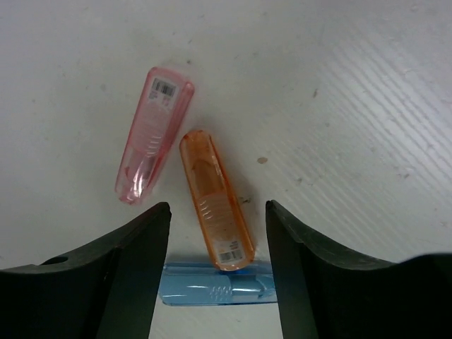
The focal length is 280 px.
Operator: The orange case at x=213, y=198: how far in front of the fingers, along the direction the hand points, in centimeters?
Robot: 0.8 cm.
